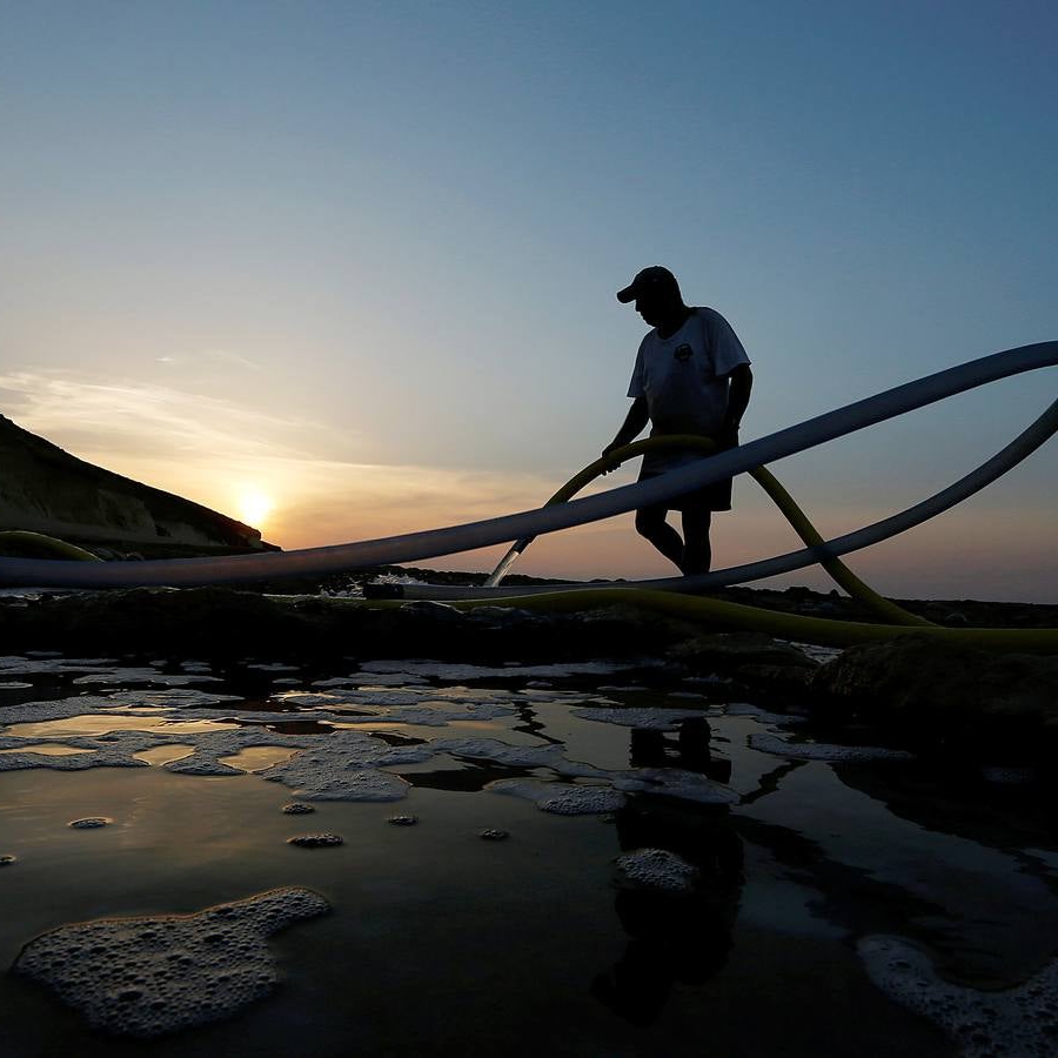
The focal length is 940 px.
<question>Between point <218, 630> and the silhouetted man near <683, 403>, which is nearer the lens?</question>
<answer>point <218, 630></answer>
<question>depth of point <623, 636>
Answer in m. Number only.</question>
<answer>3.961</answer>
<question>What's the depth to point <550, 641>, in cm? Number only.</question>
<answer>393.4</answer>
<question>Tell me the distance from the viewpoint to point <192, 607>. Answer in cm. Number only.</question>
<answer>365.5</answer>
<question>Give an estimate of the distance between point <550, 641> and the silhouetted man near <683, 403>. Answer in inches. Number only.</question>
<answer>65.0</answer>
